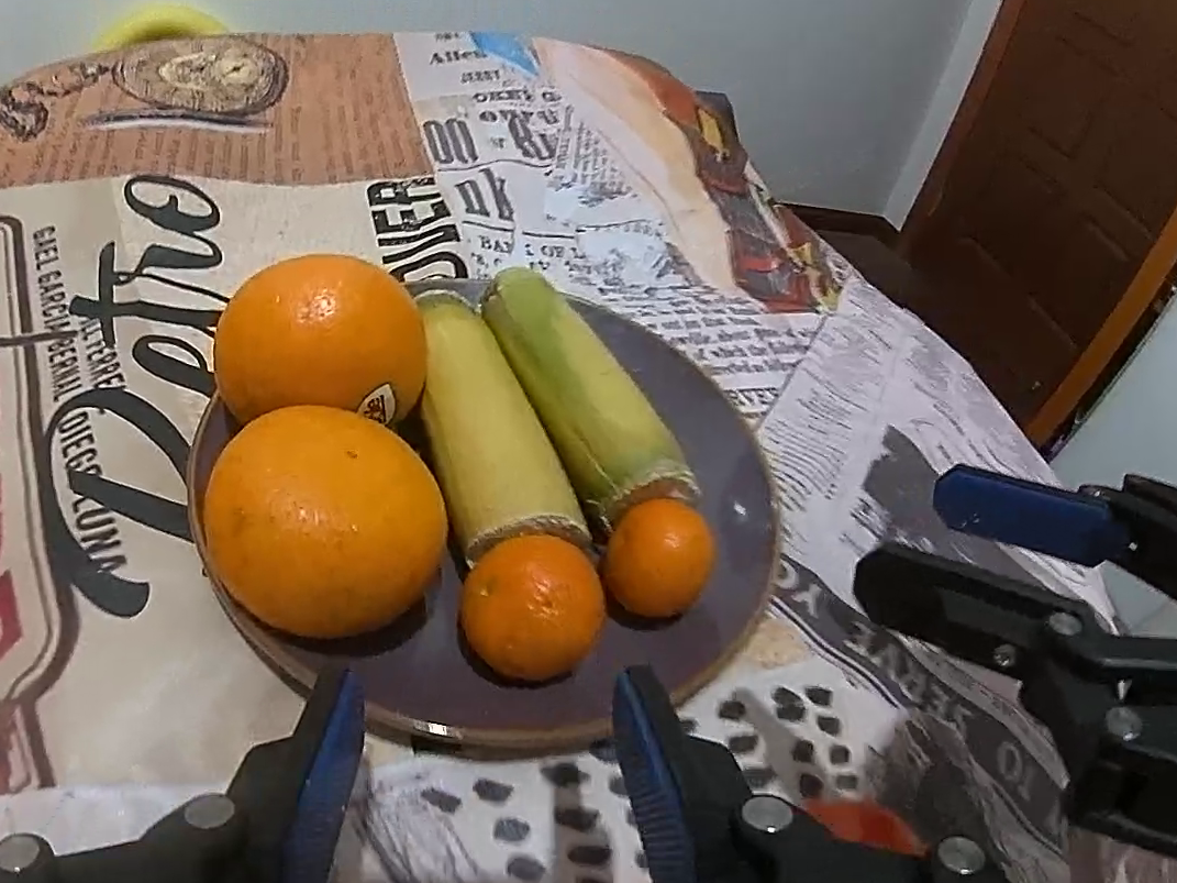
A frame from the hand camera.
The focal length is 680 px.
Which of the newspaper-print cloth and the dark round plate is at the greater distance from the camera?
the newspaper-print cloth
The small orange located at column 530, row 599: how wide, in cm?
Something like 3.7 centimeters.
